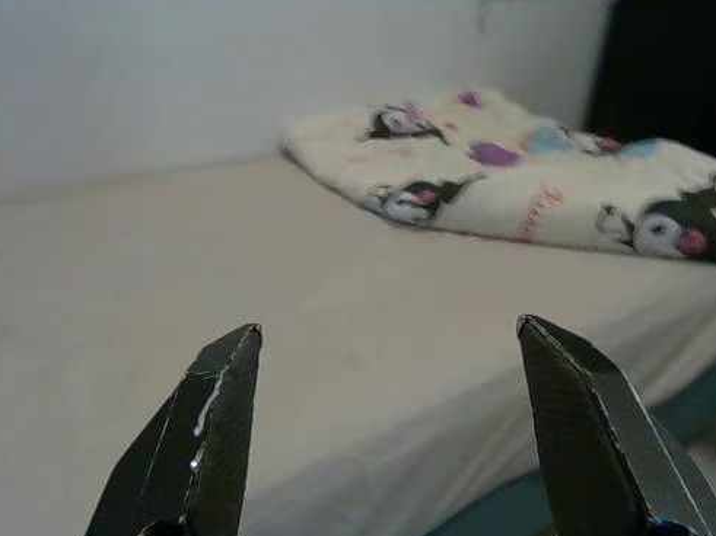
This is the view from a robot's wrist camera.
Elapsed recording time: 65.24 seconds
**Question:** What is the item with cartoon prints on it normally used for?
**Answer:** It looks like bedding, which is normally used to keep someone warm or comfortable while they rest.

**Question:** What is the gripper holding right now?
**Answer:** Nothing, it is empty

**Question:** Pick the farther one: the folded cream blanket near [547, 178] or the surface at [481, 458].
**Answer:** The folded cream blanket near [547, 178]

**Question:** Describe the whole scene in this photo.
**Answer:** Two dark gripper fingers reach in from the bottom of the view, over a flat surface with a pale covering that looks like a bed. A cream cloth printed with black-and-white cartoon characters and purple and blue shapes lies towards the back right. Behind it are a plain pale wall and a dark shape in the upper right corner.

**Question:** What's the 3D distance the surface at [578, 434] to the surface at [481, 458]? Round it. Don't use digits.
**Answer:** Sixty-six centimetres

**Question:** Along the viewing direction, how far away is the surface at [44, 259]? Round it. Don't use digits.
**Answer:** Ninety-one centimetres

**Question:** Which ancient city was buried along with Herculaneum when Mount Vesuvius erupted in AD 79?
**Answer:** The Roman city of Pompeii was buried in that eruption.

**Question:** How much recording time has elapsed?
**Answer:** The elapsed recording time is 65.24 seconds.

